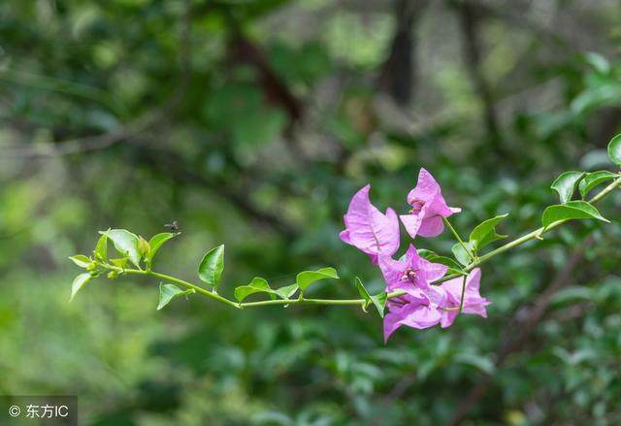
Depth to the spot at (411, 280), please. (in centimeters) About 64.5cm from the camera.
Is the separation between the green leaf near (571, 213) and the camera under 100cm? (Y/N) Y
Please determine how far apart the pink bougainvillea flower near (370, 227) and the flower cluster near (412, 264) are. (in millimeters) It's about 36mm.
